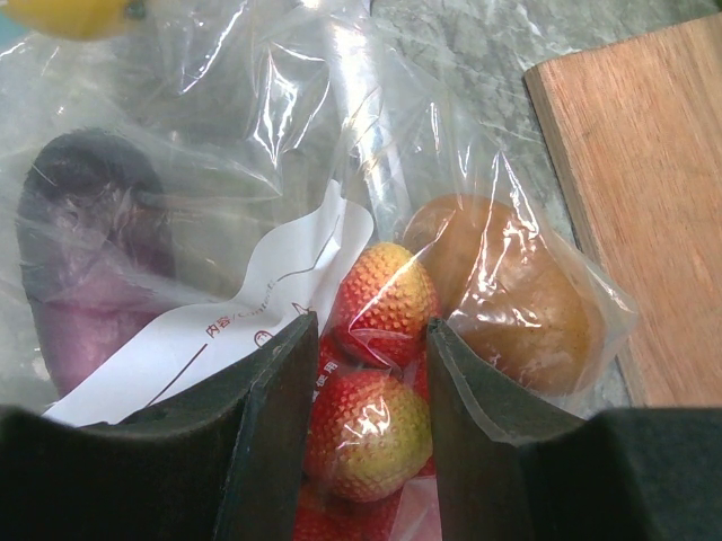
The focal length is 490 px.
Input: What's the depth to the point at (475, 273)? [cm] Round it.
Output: About 17 cm from the camera.
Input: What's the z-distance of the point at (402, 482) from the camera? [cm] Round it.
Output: That's 14 cm.
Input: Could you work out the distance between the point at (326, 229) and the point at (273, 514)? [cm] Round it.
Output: ~8 cm
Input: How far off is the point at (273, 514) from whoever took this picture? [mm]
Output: Approximately 95 mm.
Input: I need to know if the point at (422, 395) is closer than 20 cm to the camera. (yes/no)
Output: yes
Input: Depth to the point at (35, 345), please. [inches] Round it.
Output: Depth: 8 in.
